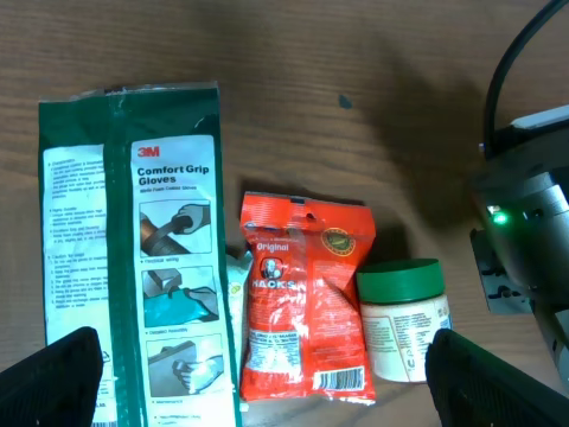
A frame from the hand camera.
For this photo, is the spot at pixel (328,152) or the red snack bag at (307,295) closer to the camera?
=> The red snack bag at (307,295) is closest.
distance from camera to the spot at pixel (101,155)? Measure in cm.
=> The camera is 27.2 centimetres from the spot at pixel (101,155).
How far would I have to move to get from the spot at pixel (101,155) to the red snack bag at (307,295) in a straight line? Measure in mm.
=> The distance is about 185 millimetres.
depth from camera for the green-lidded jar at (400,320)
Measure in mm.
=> It's about 284 millimetres away.
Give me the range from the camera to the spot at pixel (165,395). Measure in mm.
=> 256 millimetres.
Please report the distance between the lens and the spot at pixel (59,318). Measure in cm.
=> It's 26.1 centimetres away.
